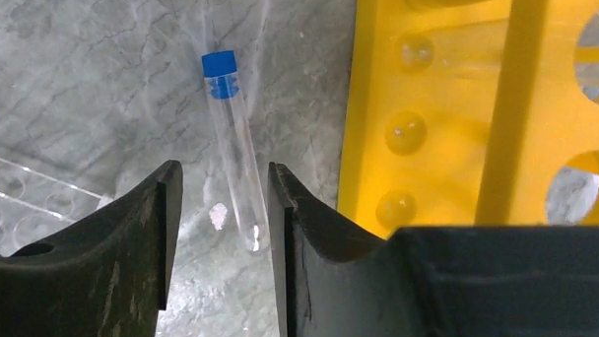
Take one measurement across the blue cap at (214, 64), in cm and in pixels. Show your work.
True size ≈ 1.2 cm
Opposite edges: (203, 67), (236, 60)
Size in pixels = √((236 − 203)² + (67 − 60)²) = 34 px
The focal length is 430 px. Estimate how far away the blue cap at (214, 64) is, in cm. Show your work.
Depth = focal length × true size ÷ size in pixels = 430 × 1.2 ÷ 34 = 15.2 cm
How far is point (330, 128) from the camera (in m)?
0.180
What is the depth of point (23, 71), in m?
0.158
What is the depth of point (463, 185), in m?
0.175
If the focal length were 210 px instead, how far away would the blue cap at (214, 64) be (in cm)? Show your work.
Depth = focal length × true size ÷ size in pixels = 210 × 1.2 ÷ 34 = 7.4 cm
